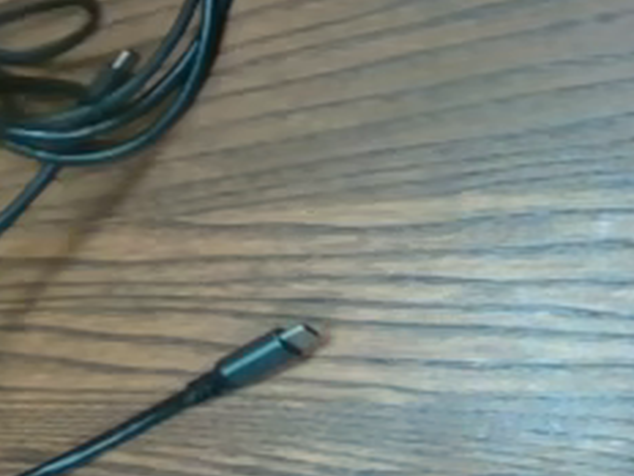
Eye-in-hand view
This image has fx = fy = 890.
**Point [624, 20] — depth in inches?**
9 in

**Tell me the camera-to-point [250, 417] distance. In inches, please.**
10 in

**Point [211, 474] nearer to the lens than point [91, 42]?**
yes

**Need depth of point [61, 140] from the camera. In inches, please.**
11 in

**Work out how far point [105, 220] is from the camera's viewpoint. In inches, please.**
11 in

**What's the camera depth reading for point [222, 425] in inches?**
10 in

